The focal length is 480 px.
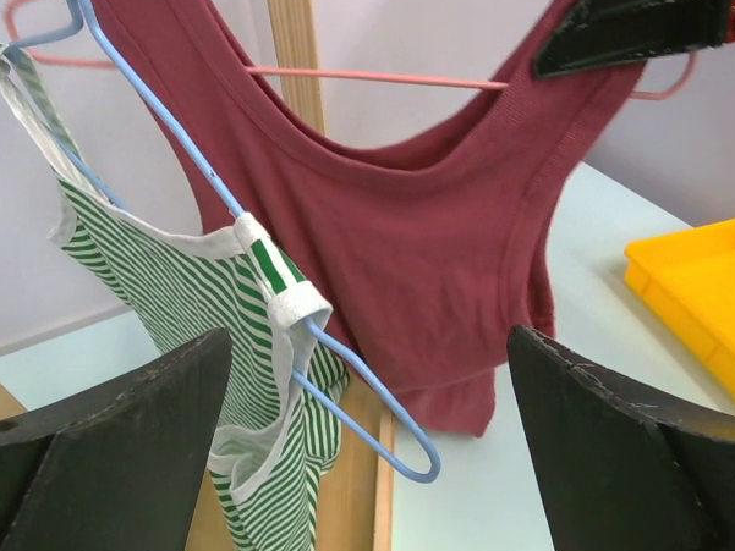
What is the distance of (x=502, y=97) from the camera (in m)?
0.273

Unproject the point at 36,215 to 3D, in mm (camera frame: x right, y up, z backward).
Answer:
(-426, 77, -614)

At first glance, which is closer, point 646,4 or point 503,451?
point 646,4

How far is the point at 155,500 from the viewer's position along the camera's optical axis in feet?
0.320

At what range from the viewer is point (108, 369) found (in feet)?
2.112

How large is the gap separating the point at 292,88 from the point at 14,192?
0.365 metres

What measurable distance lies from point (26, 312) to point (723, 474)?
2.712 ft

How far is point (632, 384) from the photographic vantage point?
3.75 inches

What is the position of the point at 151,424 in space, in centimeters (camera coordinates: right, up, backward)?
(-4.4, -3.0, -9.6)

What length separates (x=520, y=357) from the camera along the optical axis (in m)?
0.136

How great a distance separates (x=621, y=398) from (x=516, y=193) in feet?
0.793

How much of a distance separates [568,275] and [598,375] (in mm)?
685

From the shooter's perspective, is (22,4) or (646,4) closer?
(646,4)

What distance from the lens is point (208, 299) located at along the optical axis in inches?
9.33

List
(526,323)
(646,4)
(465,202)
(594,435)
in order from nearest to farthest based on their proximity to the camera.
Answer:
1. (594,435)
2. (646,4)
3. (465,202)
4. (526,323)

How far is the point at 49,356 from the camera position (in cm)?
66.3

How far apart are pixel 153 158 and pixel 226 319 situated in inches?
19.20

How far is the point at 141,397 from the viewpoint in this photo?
92mm

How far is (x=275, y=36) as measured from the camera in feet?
1.746

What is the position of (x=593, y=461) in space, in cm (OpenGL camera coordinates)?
(4.4, -3.6, -9.1)

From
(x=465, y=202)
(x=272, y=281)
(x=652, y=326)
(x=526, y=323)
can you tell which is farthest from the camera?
(x=652, y=326)

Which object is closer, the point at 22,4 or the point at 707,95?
the point at 22,4

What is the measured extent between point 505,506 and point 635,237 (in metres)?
0.521
